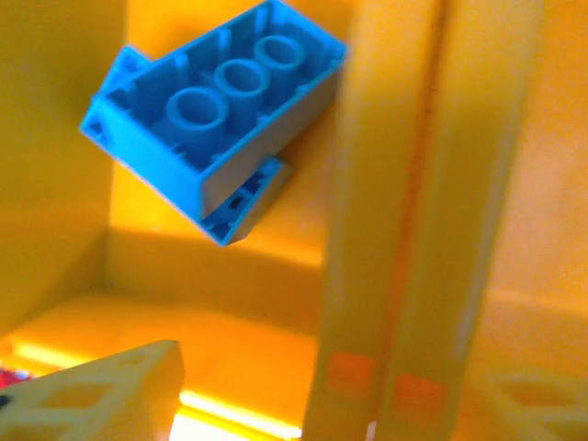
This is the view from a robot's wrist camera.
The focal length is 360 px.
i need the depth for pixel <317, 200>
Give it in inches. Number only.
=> 4.9
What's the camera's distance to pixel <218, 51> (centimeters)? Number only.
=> 9.8
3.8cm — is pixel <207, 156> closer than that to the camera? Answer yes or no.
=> no
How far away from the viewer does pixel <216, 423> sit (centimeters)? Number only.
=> 10.0
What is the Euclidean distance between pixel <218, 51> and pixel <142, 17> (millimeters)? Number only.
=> 59
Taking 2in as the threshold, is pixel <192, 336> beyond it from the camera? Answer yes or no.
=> yes
